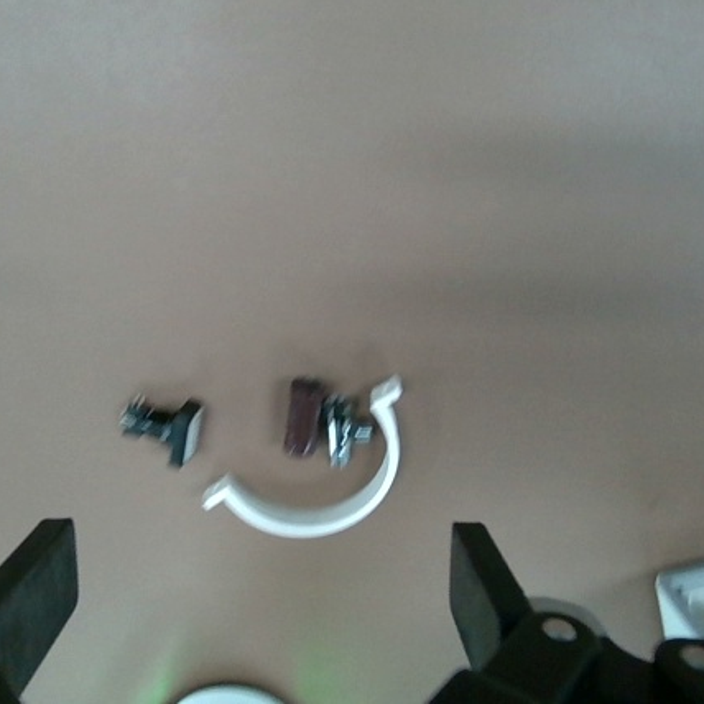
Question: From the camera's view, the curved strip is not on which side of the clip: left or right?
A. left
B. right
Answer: A

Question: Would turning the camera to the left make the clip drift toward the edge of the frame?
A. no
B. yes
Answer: A

